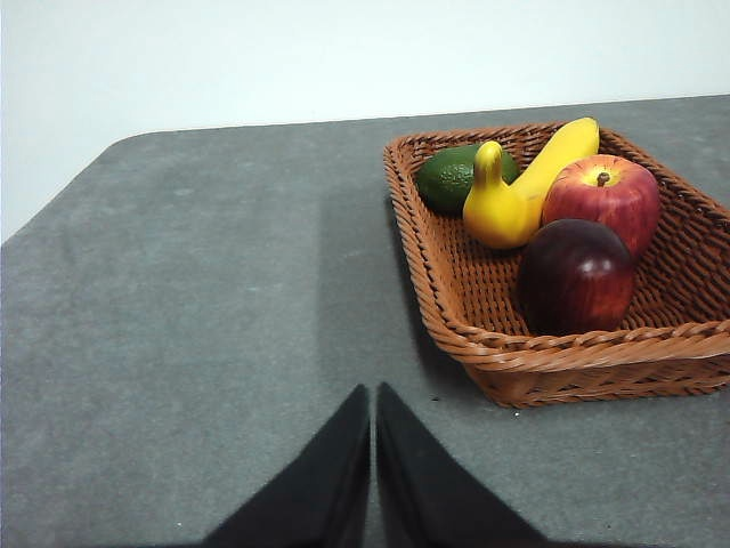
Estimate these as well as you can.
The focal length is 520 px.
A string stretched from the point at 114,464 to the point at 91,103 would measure 22.2 inches.
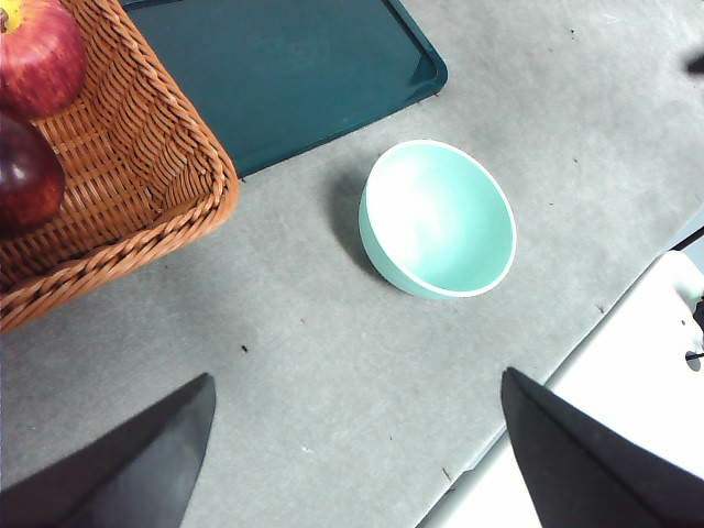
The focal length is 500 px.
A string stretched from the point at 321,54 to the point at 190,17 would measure 4.2 inches.
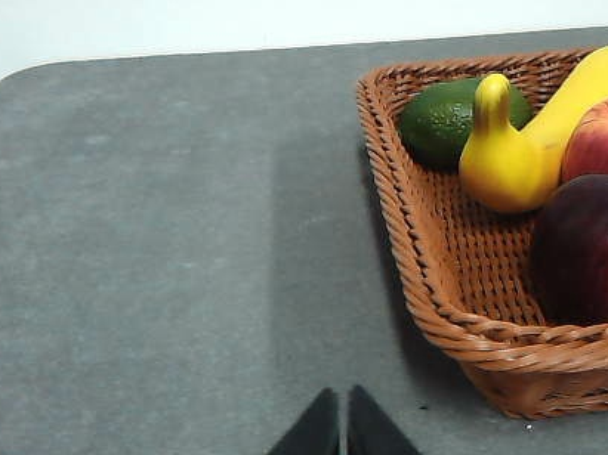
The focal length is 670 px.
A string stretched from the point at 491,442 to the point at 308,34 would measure 20.9 inches.
